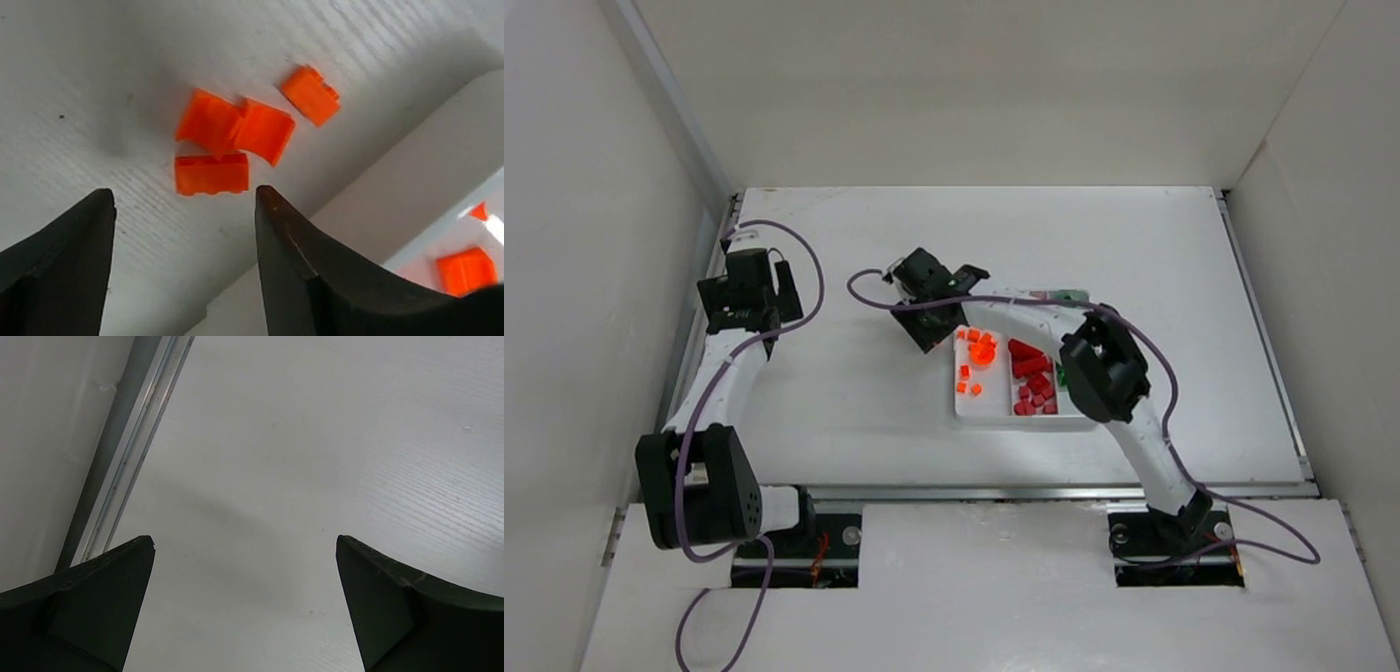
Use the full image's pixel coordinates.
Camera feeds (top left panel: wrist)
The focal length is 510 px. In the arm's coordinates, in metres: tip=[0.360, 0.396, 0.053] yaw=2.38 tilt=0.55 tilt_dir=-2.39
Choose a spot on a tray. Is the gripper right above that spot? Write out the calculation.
Tray: pixel (392, 174)
Going straight down, the gripper lands at: (184, 177)
Error right in the picture ≈ 0.064 m
Error up in the picture ≈ 0.003 m
Picture right, in the arm's axes = (cos(yaw), sin(yaw)) = (cos(2.38), sin(2.38)) = (-0.724, 0.690)
Picture up, in the arm's axes = (-sin(yaw), cos(yaw)) = (-0.690, -0.724)
Move = error right * picture right + error up * picture up = 0.064 * (-0.724, 0.690) + 0.003 * (-0.690, -0.724) = (-0.048, 0.042) m
Goal = tip + move = (0.360, 0.396) + (-0.048, 0.042) = (0.312, 0.438) m
Length of the move = sqrt((-0.048)^2 + 0.042^2) = 0.064 m
Lined up (within 0.02 m)? 0.064 >= 0.02, so no
